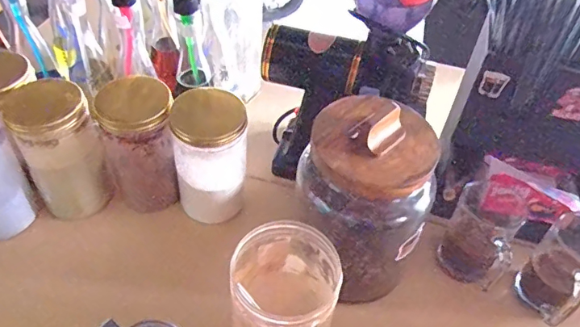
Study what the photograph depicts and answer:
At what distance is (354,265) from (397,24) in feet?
0.934

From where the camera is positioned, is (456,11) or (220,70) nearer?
(220,70)

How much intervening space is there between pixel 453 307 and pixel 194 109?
0.404 meters

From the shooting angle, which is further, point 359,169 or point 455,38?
point 455,38

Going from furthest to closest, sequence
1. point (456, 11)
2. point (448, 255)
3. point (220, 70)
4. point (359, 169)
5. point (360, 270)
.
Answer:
1. point (456, 11)
2. point (220, 70)
3. point (448, 255)
4. point (360, 270)
5. point (359, 169)

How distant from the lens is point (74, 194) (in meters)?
0.621

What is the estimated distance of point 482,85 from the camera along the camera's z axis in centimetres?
57.2

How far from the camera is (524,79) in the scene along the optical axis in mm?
558

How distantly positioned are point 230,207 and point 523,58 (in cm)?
39.6

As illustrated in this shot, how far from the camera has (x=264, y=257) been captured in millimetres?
452

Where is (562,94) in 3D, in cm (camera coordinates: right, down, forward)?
(30.6, -7.7, 55.2)

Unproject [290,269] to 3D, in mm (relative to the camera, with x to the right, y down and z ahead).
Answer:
(0, 102, 471)

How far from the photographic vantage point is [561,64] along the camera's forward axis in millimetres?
536

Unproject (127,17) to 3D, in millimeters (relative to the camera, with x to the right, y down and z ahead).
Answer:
(-207, -186, 612)

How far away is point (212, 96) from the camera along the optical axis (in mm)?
576

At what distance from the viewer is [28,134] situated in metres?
0.537

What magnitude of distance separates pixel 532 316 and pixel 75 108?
60.3 cm

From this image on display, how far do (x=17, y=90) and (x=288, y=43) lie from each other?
336 mm

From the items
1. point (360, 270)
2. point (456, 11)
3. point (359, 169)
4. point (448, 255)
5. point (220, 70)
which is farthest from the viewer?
point (456, 11)

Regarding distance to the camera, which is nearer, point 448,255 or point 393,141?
point 393,141

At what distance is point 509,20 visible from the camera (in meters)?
0.522

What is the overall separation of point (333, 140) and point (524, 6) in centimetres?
24.9

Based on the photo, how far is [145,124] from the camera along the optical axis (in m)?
0.562
